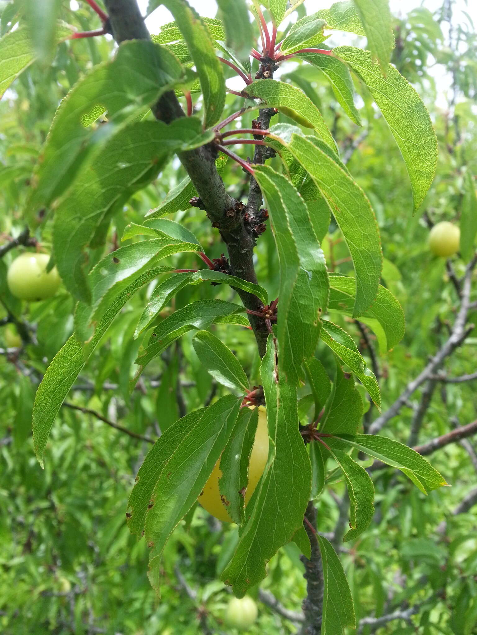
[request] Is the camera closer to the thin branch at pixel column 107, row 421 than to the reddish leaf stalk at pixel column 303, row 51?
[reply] no
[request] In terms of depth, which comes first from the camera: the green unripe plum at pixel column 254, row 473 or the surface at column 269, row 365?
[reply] the surface at column 269, row 365
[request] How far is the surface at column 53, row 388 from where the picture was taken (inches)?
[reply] around 7.9 in
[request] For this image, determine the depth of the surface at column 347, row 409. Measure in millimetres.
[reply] around 227 mm
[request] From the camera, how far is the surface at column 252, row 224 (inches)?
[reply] around 8.1 in
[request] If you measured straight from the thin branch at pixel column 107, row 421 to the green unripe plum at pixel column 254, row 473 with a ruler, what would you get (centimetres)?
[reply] around 21.9 cm
